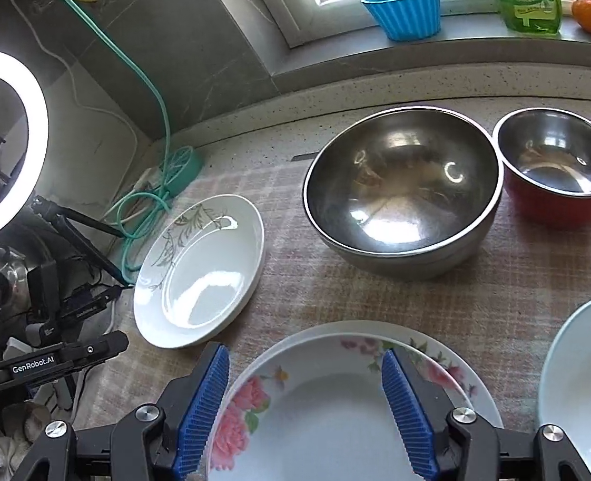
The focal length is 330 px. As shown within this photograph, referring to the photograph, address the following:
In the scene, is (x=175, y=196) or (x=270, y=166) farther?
(x=175, y=196)

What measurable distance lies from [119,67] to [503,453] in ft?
2.330

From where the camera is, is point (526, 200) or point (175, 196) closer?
point (526, 200)

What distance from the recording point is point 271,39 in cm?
47.1

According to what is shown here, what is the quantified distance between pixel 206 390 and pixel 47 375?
168 millimetres

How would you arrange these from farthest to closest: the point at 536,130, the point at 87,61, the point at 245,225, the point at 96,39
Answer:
the point at 87,61
the point at 96,39
the point at 245,225
the point at 536,130

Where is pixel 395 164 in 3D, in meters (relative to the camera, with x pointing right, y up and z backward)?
(0.081, 0.063, -0.253)

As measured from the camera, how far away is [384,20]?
35.2 cm

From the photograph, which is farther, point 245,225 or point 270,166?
point 270,166

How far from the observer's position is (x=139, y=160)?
64.9cm

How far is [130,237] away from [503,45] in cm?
62.3

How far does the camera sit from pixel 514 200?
20.6 centimetres

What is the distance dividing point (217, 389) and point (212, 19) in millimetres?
493

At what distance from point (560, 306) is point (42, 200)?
62.8 cm

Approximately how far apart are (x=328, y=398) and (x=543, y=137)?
277mm

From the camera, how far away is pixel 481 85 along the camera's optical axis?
35.1 cm

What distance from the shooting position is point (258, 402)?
0.663ft

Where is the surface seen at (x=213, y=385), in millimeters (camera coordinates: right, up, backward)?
(-27, -47, -96)

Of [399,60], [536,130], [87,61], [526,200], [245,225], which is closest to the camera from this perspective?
[526,200]

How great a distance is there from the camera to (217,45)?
0.434 m

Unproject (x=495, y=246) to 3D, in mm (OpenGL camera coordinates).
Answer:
(154, -1, -217)

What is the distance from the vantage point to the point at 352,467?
6.67 inches

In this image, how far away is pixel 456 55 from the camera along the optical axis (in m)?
0.341
